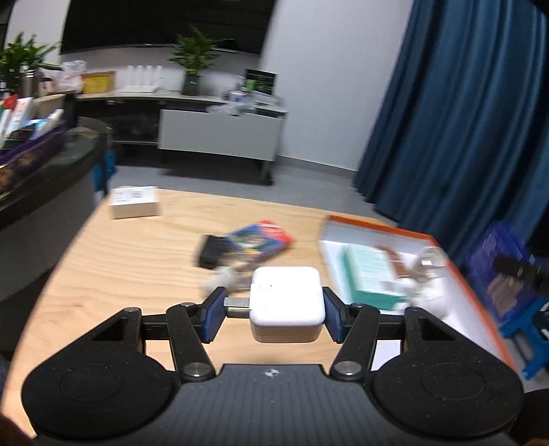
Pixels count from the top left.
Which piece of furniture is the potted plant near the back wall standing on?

The long white-topped desk

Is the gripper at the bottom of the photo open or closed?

Closed around an object

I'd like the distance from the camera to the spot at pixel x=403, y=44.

115.7 centimeters

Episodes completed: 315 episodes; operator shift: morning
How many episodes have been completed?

315 episodes

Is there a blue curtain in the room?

Yes, a blue curtain hangs on the right side of the room.

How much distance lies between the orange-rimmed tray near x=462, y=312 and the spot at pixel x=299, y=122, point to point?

157.6 centimeters

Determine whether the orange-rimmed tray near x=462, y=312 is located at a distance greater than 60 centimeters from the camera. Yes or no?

no

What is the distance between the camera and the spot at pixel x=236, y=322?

25.5 centimeters

